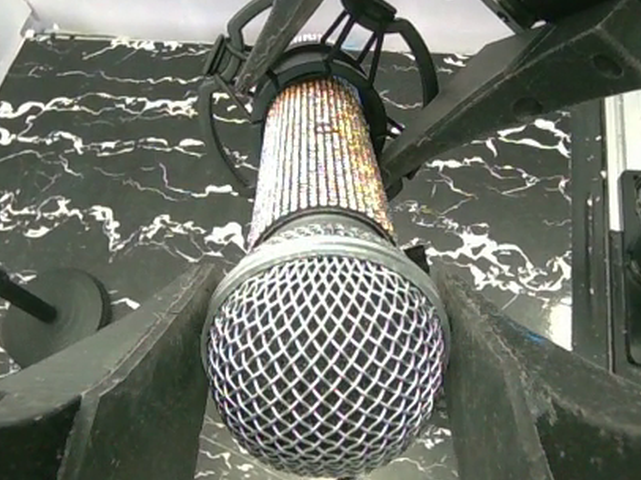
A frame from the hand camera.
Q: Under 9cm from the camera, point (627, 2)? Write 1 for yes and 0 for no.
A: 0
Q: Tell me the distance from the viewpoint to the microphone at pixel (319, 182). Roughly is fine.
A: 16cm.
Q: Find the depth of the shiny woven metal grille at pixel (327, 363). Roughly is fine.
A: 11cm.
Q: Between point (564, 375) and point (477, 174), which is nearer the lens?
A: Point (564, 375).
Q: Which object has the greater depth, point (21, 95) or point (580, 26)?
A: Point (21, 95).
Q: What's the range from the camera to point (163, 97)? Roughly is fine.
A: 75cm.
